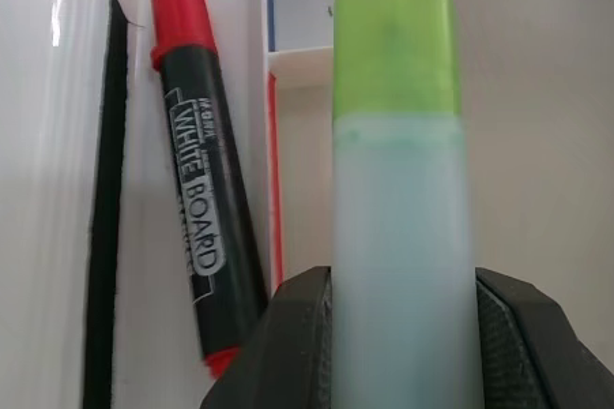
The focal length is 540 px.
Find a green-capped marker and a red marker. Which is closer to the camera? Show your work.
Green-capped marker: pixel (400, 256), depth ≈ 8.6 cm
Red marker: pixel (202, 236), depth ≈ 12.8 cm
Compare the depths: 8.6 < 12.8
Closer to the camera: green-capped marker
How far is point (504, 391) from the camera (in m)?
0.074
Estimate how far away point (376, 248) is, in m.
0.087
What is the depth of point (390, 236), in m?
0.087
